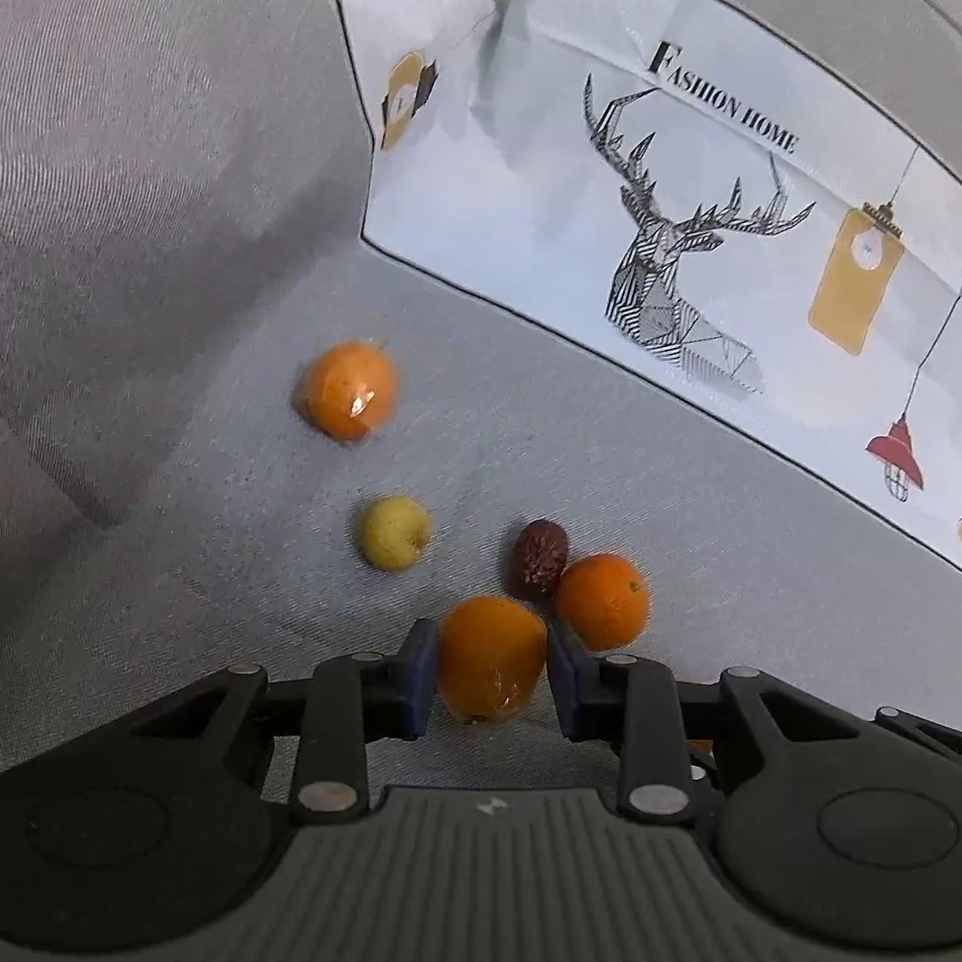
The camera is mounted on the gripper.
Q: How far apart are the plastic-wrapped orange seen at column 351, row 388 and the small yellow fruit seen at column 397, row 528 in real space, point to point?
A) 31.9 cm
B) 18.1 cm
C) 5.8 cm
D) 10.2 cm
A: C
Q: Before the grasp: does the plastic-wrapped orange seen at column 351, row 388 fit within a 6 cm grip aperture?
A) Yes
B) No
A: A
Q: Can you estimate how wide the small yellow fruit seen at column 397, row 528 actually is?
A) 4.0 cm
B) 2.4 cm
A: B
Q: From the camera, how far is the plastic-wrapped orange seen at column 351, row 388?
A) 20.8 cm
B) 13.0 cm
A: A
